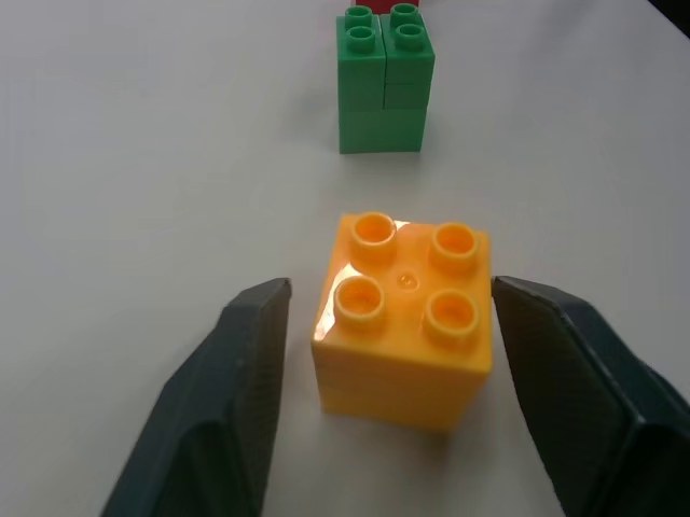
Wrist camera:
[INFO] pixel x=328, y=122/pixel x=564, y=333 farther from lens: pixel x=328, y=122
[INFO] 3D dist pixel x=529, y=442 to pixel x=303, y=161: 11 cm
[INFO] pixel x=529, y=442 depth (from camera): 9 cm
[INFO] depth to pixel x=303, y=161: 15 cm
